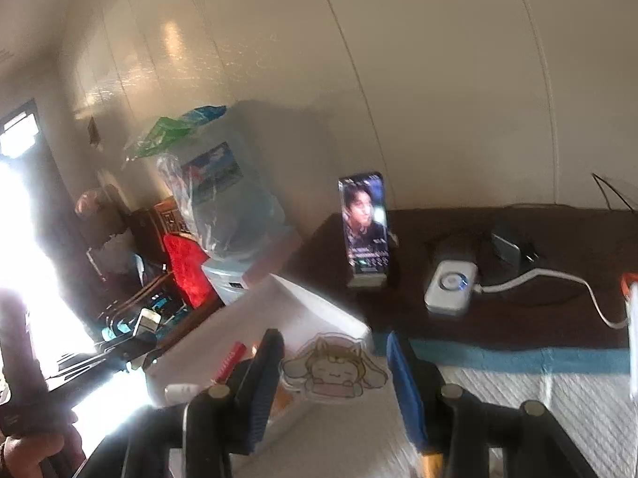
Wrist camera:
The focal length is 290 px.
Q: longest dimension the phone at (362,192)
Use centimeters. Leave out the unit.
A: 18.0
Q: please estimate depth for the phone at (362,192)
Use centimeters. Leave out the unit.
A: 45.3
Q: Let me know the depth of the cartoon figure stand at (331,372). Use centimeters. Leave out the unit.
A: 11.4
